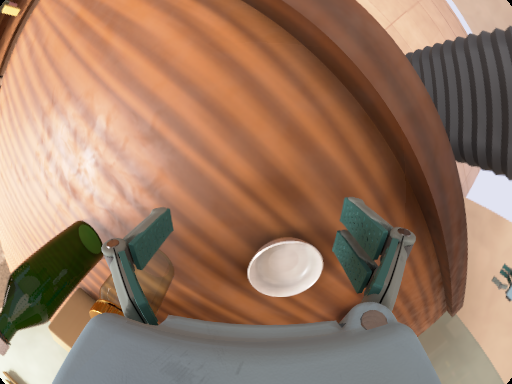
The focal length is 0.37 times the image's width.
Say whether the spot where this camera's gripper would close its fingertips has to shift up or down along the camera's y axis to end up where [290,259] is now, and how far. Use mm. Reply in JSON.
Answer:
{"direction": "down", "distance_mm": 54}

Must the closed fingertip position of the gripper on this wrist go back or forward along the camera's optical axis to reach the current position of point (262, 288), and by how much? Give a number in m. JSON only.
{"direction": "forward", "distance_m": 0.066}

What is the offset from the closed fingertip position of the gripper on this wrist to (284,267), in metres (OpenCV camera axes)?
(0.033, 0.065, 0.077)

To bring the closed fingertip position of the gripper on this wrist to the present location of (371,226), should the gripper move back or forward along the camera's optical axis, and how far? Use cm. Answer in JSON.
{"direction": "back", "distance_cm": 4.2}

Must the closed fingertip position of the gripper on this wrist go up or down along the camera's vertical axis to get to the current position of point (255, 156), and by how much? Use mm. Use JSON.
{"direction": "up", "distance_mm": 55}

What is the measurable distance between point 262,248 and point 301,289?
75 mm

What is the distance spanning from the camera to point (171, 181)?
178 mm

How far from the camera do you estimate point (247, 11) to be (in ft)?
0.411

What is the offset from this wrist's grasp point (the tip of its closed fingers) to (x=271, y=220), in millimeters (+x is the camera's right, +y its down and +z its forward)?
(16, 7, 65)

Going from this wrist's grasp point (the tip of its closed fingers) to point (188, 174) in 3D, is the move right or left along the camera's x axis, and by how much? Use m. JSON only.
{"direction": "left", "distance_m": 0.065}

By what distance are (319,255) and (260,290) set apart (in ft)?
0.248

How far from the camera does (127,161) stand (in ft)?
0.556

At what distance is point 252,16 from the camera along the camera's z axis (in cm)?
12.8

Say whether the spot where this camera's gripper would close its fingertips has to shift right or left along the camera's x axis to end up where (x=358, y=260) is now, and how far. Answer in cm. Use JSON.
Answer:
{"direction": "right", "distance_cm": 6.1}

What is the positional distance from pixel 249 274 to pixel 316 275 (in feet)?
0.243

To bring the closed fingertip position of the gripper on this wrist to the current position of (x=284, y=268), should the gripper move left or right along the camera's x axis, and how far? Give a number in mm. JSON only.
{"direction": "right", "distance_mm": 33}

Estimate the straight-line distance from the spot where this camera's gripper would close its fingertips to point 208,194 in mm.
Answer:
74

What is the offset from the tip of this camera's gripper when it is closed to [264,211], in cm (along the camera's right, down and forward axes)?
(0.9, -0.2, 6.2)

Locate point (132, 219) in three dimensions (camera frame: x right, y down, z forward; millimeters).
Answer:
(-146, 32, 191)

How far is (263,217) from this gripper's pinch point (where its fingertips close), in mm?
65
